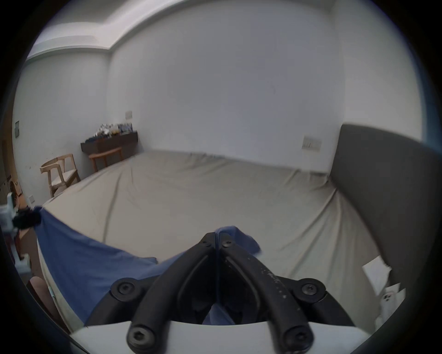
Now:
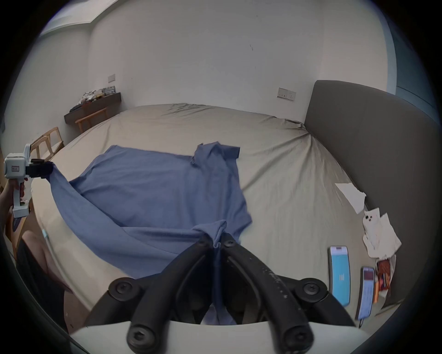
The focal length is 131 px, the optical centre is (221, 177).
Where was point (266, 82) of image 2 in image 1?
[289, 131]
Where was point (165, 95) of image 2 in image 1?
[182, 142]
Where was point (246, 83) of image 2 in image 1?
[268, 133]
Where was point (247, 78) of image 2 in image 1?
[270, 127]
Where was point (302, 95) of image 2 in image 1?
[328, 143]
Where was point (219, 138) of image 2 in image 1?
[240, 220]
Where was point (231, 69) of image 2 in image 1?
[252, 117]
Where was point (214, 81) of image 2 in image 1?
[234, 131]
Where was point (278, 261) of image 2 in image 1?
out of view
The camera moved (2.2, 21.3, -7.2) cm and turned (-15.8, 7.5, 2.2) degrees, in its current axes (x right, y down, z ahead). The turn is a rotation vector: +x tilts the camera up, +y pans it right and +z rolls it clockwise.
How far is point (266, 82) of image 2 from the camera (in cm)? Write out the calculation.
In image 1: (289, 131)
Lens distortion: too large to triangulate
Depth by eye ≈ 95.2 cm
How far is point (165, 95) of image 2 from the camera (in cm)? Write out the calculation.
In image 1: (182, 142)
Lens distortion: too large to triangulate
Depth by eye ≈ 118.4 cm
